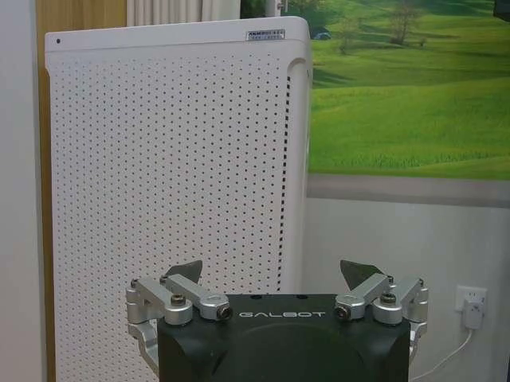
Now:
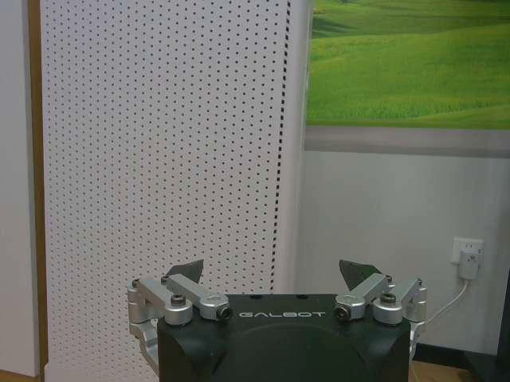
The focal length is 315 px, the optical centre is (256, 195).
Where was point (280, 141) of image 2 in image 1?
[281, 224]
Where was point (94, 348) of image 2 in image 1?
out of view
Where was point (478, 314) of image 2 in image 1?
[484, 363]
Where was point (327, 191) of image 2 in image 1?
[329, 237]
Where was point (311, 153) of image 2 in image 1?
[313, 201]
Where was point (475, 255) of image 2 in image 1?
[478, 305]
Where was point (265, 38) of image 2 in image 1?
[265, 127]
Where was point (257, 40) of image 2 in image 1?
[257, 129]
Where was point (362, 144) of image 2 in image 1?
[364, 192]
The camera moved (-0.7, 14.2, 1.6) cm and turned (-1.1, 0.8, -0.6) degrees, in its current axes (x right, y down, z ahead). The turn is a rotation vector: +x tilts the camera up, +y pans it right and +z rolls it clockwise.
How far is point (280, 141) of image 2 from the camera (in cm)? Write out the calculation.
Same point in image 1: (281, 224)
Lens distortion: small
Corrected for the turn = (281, 224) rotated by (1.1, -0.8, 0.6) degrees = (276, 218)
Disparity in y = 218 - 141 = 77 px
Pixels from centre = 218 - 195 = 23 px
Depth = (focal length * move down - pixels from centre * move ahead) / disparity = (315 * 14.2 - 23 * 1.6) / 77 = (4473 - 36.8) / 77 = 4436.2 / 77 = 57.6 cm
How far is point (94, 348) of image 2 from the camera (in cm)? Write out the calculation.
Same point in image 1: out of view, so can't triangulate
Depth: about 70.4 cm
